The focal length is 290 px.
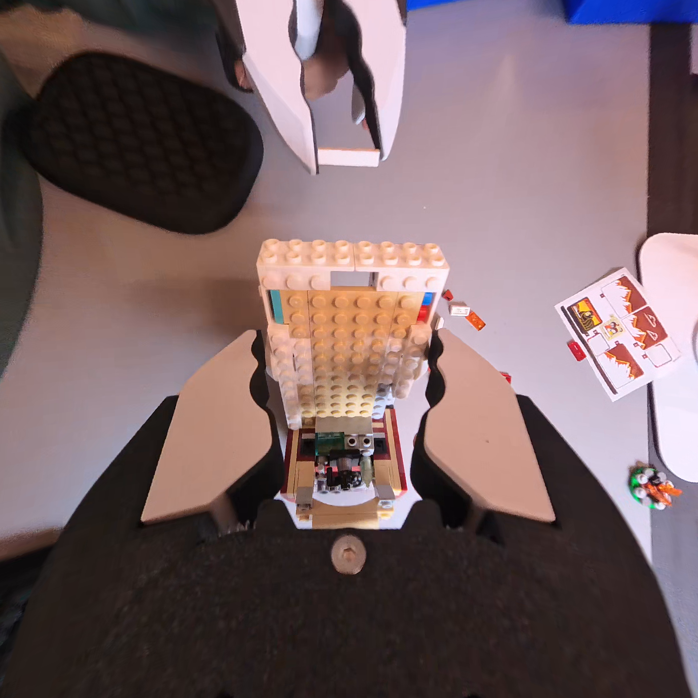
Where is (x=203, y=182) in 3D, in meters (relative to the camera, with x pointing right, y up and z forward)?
(-0.119, 0.136, 0.239)

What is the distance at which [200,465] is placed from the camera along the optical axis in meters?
0.068

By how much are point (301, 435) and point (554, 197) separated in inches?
12.51

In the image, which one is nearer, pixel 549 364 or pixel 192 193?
pixel 192 193

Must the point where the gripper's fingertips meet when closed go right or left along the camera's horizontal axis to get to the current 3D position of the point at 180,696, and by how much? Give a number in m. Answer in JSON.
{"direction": "left", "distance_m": 0.021}

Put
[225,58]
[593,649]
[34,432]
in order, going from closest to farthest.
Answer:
[593,649], [225,58], [34,432]

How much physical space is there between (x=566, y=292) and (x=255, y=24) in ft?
0.968

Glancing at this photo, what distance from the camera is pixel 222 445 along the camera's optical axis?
0.239 feet

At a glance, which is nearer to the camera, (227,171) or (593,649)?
(593,649)

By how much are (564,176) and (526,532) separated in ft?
1.155

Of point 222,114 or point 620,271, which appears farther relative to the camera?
point 620,271

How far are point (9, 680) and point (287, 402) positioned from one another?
11.0cm

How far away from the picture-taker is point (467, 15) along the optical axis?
299 millimetres

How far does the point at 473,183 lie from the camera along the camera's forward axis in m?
0.277

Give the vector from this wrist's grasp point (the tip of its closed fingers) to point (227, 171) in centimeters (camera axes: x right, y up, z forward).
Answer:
(-10.0, 13.8, 9.8)

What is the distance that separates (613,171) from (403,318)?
0.340 m

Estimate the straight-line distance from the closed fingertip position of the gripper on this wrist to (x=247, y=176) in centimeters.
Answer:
19.4

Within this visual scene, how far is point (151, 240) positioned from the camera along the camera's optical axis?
250 millimetres

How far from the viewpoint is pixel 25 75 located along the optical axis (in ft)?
0.848

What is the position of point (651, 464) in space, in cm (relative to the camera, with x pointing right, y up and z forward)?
(26.3, -10.0, 25.4)

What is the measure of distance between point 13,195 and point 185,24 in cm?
22.0

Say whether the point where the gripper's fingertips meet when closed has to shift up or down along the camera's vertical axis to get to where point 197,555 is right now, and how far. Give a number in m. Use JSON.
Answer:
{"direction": "down", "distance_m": 0.043}

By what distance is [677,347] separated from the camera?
10.46 inches

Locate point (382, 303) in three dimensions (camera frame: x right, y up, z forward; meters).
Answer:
(0.012, 0.017, 0.107)

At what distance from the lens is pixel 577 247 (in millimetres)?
276

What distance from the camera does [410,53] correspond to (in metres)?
0.289

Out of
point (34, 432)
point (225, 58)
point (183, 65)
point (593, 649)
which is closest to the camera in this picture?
point (593, 649)
